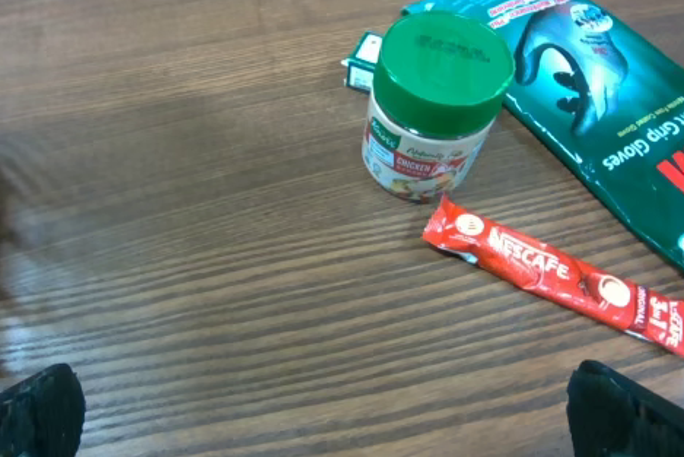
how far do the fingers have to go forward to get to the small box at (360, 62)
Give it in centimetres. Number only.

25.0

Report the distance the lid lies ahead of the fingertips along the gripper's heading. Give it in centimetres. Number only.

16.1

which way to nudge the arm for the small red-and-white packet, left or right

right

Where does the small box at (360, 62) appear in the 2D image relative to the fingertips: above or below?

Above

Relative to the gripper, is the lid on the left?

No

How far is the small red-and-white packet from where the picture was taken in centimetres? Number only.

25.2

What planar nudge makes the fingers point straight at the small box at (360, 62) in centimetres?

2.1 to the right, then 3.0 up

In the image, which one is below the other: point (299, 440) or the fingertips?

Point (299, 440)

